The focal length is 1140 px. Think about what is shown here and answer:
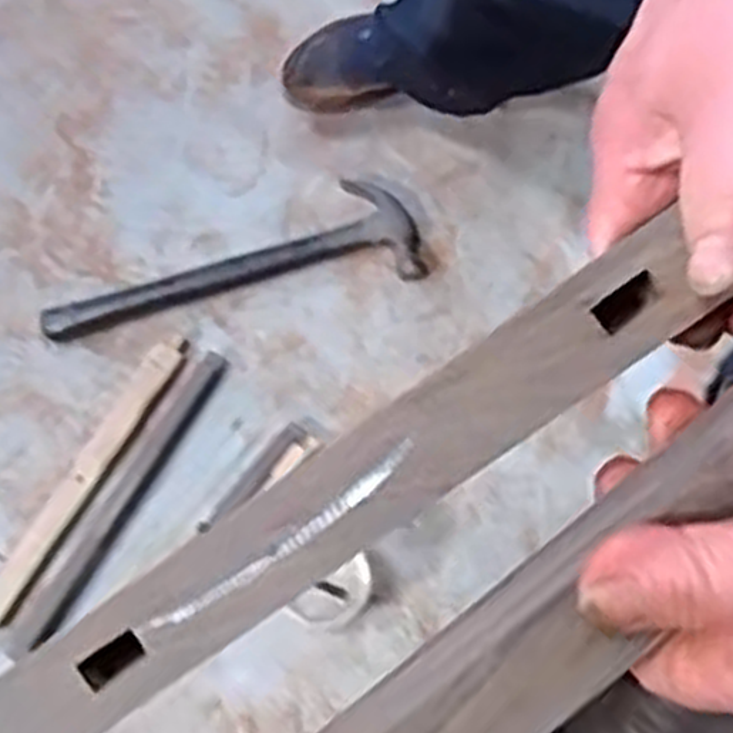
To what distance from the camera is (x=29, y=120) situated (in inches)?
52.47

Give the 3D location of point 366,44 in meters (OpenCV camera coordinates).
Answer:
(0.000, -0.343, 1.200)

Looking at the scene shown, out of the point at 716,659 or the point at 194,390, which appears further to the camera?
the point at 194,390

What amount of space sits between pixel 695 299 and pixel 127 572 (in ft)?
3.117

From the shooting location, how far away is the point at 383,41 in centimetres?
119.3

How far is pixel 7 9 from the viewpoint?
136.0 centimetres

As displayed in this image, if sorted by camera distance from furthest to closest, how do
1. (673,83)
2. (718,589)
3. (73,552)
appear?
(73,552) → (673,83) → (718,589)

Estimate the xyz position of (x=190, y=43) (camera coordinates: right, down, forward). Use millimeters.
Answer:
(-210, -385, 1348)

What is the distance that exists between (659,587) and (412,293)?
3.169ft

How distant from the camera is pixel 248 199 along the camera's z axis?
129.2cm

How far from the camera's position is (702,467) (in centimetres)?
30.2

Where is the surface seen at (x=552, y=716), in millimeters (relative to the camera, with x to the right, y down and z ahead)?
(50, 93, 308)

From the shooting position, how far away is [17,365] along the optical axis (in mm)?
1258

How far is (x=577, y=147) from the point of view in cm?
128.3

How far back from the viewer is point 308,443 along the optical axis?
1187mm

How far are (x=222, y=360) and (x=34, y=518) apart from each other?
0.249 m

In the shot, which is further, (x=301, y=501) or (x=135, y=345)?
(x=135, y=345)

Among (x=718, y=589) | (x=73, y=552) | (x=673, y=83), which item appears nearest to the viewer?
(x=718, y=589)

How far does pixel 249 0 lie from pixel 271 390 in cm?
48.4

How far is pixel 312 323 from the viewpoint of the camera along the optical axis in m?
1.238

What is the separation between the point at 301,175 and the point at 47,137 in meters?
0.300

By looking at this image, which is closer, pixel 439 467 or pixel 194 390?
pixel 439 467

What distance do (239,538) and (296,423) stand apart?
876 mm
